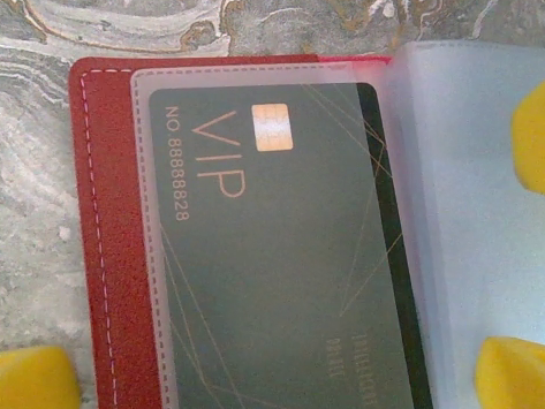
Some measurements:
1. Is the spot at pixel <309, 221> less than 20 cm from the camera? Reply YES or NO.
YES.
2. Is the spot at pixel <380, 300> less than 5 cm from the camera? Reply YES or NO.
NO.
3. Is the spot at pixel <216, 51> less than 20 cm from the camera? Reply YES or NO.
YES.
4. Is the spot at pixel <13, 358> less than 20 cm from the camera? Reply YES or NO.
YES.
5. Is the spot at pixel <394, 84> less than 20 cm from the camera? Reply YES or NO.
YES.
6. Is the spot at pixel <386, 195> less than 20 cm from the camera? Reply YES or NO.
YES.
